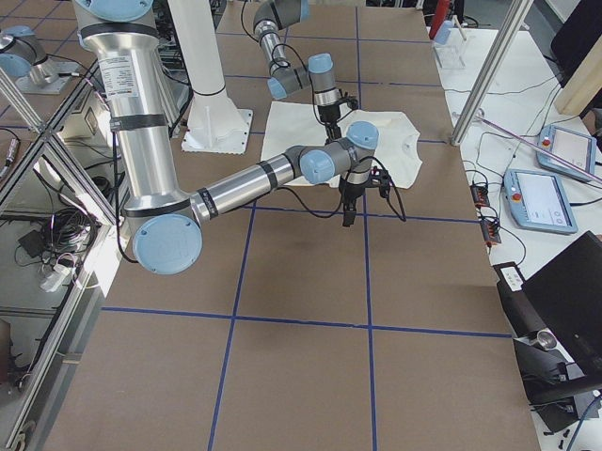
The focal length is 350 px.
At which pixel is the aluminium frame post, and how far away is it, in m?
(515, 15), 1.016 m
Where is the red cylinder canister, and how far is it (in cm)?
(440, 13), 200.7 cm
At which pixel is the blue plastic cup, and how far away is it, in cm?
(441, 37), 197.8 cm
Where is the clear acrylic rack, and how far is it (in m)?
(451, 54), 1.976 m
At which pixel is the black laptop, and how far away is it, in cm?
(564, 298), 88.0 cm
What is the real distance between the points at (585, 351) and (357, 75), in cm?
141.8
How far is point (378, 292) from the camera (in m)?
1.063
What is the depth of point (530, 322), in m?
1.053
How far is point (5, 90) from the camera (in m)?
1.337
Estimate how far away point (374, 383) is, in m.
0.916
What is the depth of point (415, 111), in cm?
156.9
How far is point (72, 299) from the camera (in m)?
1.787
